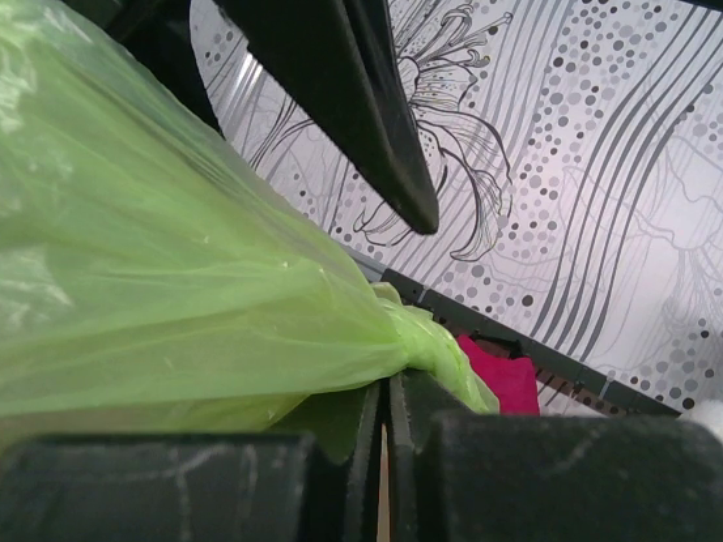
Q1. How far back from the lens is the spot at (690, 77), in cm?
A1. 64.8 centimeters

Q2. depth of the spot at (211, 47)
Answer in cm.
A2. 79.2 centimeters

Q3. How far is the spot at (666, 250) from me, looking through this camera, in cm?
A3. 64.2 centimeters

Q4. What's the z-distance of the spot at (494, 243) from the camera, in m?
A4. 0.717 meters

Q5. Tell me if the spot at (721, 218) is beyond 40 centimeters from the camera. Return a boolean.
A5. true

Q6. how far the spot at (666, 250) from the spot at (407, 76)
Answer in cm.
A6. 44.6 centimeters

